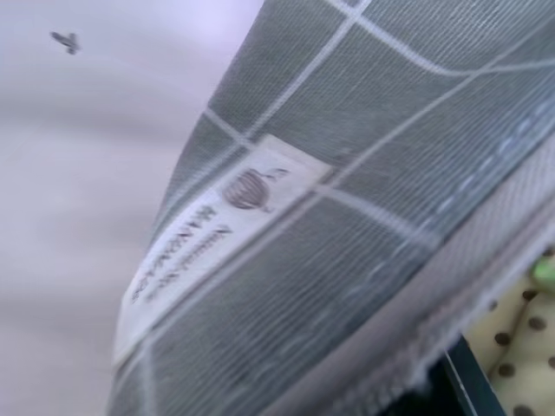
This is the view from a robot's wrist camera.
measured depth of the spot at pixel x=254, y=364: 2.1in
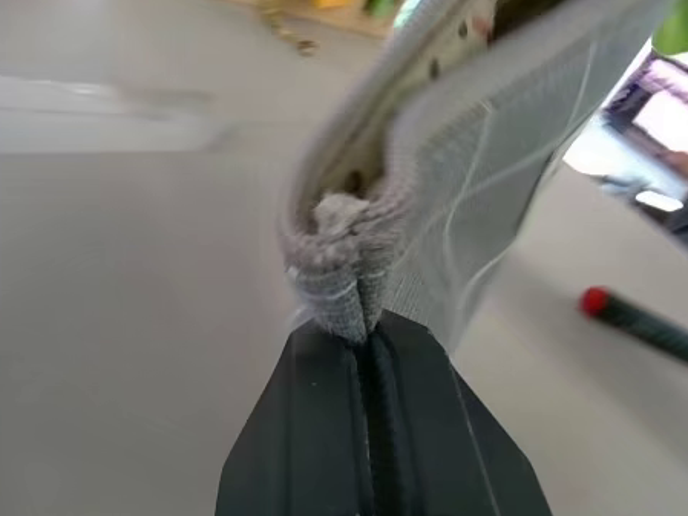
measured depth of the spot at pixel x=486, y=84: 4.0in
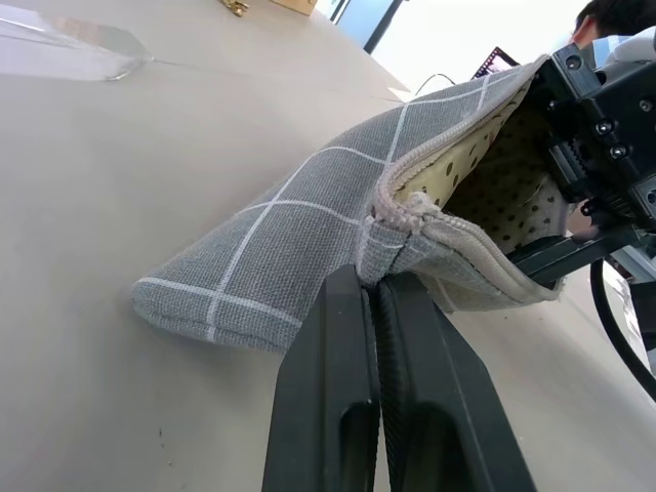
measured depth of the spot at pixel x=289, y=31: 19.0in
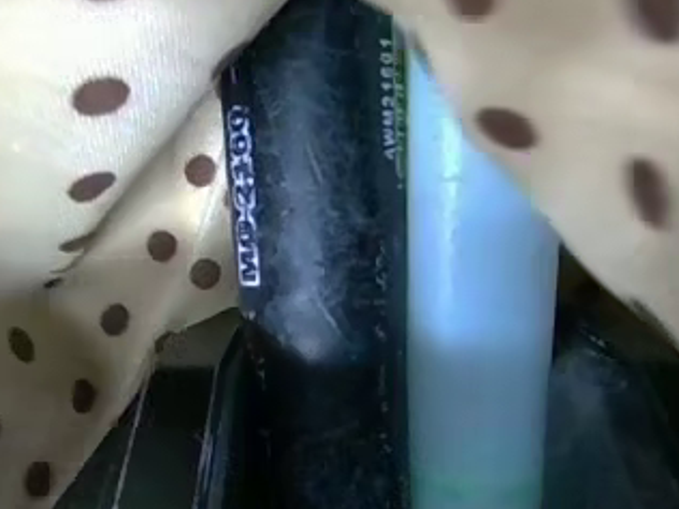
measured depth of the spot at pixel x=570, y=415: 3.2in
